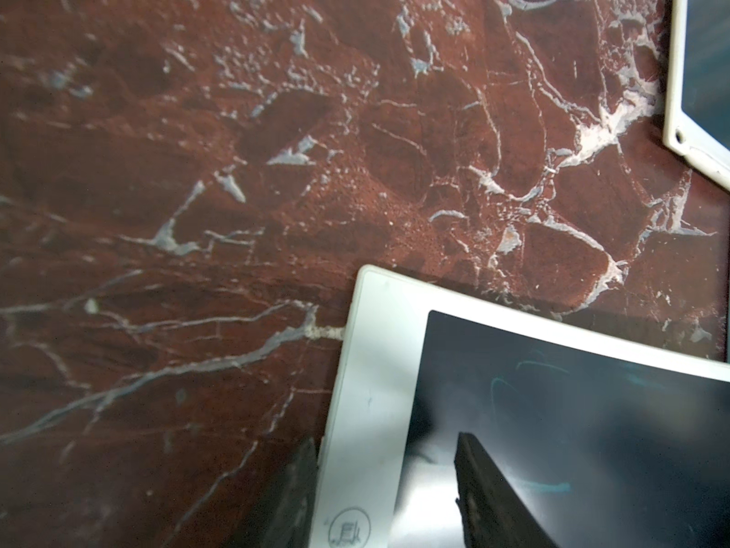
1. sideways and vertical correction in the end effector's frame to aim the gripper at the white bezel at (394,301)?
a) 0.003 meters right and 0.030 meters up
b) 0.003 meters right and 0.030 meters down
a)
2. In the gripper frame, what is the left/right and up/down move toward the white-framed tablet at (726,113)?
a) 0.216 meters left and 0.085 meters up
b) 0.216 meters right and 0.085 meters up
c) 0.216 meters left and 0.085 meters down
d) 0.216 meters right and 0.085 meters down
b)
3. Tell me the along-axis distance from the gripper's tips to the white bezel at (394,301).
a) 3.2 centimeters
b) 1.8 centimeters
a)
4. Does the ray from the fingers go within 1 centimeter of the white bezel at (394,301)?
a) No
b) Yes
a)
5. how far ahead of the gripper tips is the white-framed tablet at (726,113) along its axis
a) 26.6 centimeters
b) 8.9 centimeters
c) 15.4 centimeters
c)
